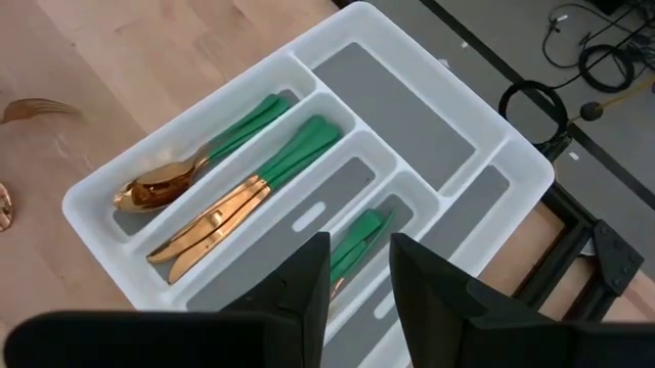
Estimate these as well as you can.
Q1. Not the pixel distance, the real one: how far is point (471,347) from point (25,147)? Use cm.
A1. 43.7 centimeters.

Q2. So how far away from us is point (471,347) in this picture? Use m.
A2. 0.058 meters.

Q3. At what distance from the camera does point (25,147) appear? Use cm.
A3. 33.2 centimeters.

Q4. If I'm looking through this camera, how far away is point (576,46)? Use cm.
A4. 178.0 centimeters.

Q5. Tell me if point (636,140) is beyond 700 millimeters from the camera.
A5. Yes.

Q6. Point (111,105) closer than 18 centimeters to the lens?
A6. No.

